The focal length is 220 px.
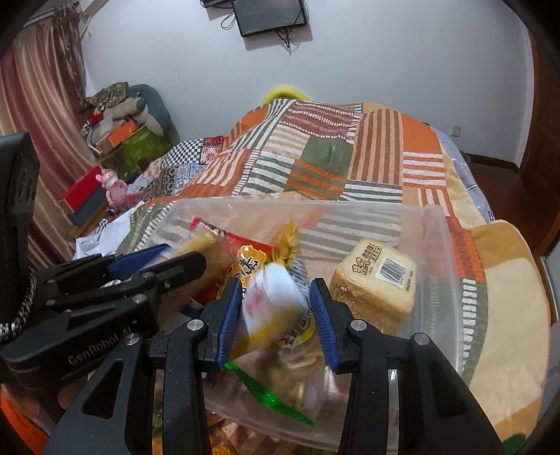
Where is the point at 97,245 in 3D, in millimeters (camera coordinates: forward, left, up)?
(590, 633, -44)

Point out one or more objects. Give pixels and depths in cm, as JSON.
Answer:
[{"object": "yellow-and-white chip bag", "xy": [273, 305], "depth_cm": 9.6}, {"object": "bread pack", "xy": [375, 284], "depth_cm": 11.7}]

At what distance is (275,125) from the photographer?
1.595 ft

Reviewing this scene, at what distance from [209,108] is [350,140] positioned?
128.4 cm

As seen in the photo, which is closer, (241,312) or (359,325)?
(359,325)

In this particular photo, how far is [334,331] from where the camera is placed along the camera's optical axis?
7.6 centimetres

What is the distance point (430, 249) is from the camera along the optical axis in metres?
0.129

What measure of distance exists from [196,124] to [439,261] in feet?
5.658

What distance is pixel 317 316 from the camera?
0.314ft

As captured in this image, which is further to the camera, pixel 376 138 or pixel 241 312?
pixel 376 138

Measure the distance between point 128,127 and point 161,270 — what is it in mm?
1618

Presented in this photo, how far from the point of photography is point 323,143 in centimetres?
46.4

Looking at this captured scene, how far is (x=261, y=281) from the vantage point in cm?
10.2

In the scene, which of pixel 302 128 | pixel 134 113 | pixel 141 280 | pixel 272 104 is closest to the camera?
pixel 141 280

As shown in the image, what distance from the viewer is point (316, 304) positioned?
3.91 inches

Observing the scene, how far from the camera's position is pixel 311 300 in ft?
0.349

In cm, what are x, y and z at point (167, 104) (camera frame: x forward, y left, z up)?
(131.7, 82.1, 99.9)

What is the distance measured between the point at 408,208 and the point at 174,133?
183.3cm
